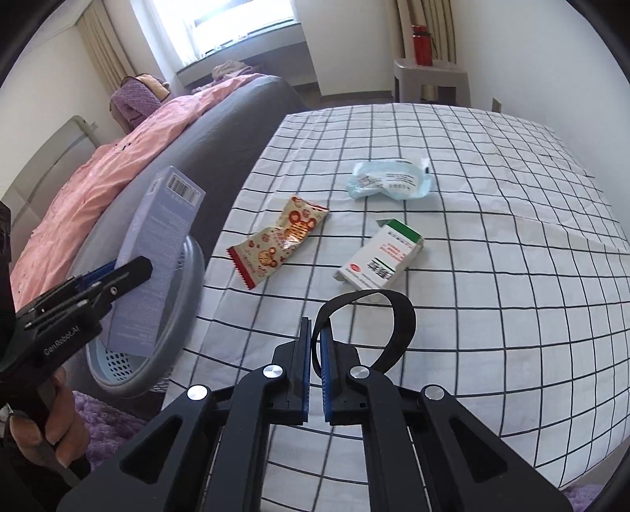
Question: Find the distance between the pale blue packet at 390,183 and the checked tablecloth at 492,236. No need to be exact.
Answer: 13 cm

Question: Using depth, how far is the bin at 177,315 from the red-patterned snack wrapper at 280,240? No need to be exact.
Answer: 14 cm

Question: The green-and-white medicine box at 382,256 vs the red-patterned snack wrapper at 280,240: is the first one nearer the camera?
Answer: Yes

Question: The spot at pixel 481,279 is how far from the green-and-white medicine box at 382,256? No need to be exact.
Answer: 10 cm

